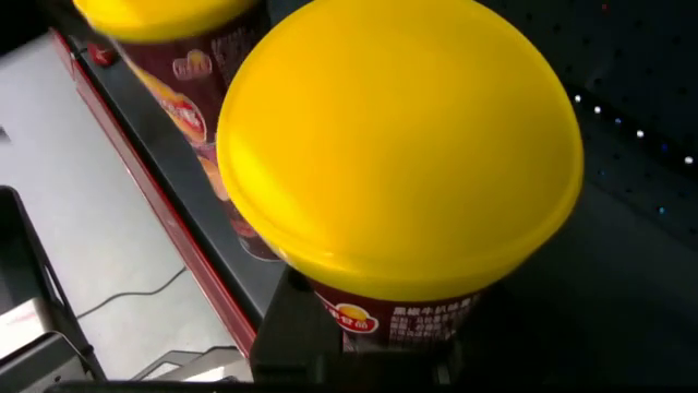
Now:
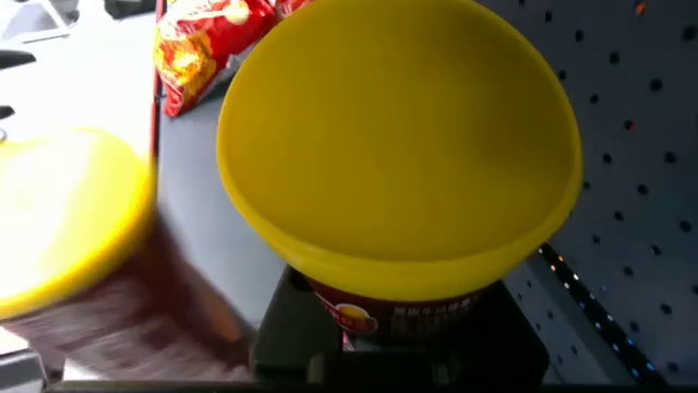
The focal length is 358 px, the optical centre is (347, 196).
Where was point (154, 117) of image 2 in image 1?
[84, 73]
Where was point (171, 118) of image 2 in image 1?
[104, 70]
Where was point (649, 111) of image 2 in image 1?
out of view
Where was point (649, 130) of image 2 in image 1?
out of view
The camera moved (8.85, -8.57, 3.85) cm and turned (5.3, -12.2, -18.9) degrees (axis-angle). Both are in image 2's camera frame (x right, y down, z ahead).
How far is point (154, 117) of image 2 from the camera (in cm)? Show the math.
Same point in image 1: (84, 73)
Lens distortion: small
Without the rotation = (84, 73) rotated by (-5.3, 12.2, 18.9) degrees = (231, 64)
Disparity in x = 231 - 154 = 77 px
Pixels from centre = 231 - 347 = -116 px
Depth = (focal length * move right - pixels from centre * move ahead) / disparity = (358 * 8.85 - (-116) * 3.85) / 77 = (3168.3 - (-446.6)) / 77 = 3614.9 / 77 = 46.9 cm
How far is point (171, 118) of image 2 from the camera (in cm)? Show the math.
Same point in image 1: (104, 70)
Lens distortion: small
Without the rotation = (104, 70) rotated by (-5.3, 12.2, 18.9) degrees = (247, 65)
Disparity in x = 247 - 171 = 76 px
Pixels from centre = 247 - 347 = -100 px
Depth = (focal length * move right - pixels from centre * move ahead) / disparity = (358 * 8.85 - (-100) * 3.85) / 76 = (3168.3 - (-385)) / 76 = 3553.3 / 76 = 46.8 cm
